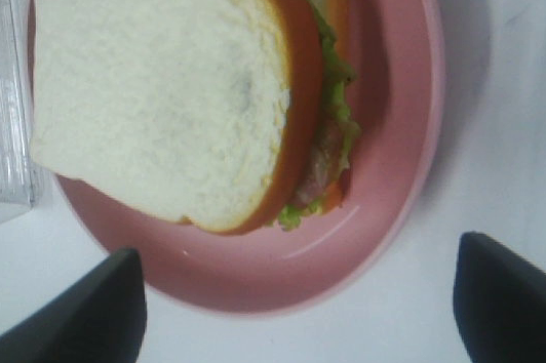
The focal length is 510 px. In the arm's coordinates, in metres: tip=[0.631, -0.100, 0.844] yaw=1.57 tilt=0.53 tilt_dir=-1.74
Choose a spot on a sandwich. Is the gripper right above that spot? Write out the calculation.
Sandwich: pixel (156, 81)
Spot straight below the gripper: (395, 177)
Error right in the image ≈ -0.081 m
Error up in the image ≈ 0.033 m
Image right, in the arm's axes = (cos(yaw), sin(yaw)) = (cos(1.57), sin(1.57)) = (0.001, 1.000)
Image up, in the arm's axes = (-sin(yaw), cos(yaw)) = (-1.000, 0.001)
Move = error right * image right + error up * image up = -0.081 * (0.001, 1.000) + 0.033 * (-1.000, 0.001) = (-0.033, -0.081) m
Goal = tip + move = (0.631, -0.100) + (-0.033, -0.081) = (0.598, -0.181) m
Length of the move = sqrt((-0.033)^2 + (-0.081)^2) = 0.087 m
Lined up (within 0.02 m)? 0.087 >= 0.02, so no
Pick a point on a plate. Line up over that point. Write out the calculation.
Plate: pixel (392, 123)
Spot straight below the gripper: (395, 177)
Error right in the image ≈ -0.006 m
Error up in the image ≈ 0.017 m
Image right, in the arm's axes = (cos(yaw), sin(yaw)) = (cos(1.57), sin(1.57)) = (0.001, 1.000)
Image up, in the arm's axes = (-sin(yaw), cos(yaw)) = (-1.000, 0.001)
Move = error right * image right + error up * image up = -0.006 * (0.001, 1.000) + 0.017 * (-1.000, 0.001) = (-0.017, -0.006) m
Goal = tip + move = (0.631, -0.100) + (-0.017, -0.006) = (0.614, -0.106) m
Length of the move = sqrt((-0.017)^2 + (-0.006)^2) = 0.018 m
Lined up to begin with (within 0.02 m)? 0.018 < 0.02, so yes
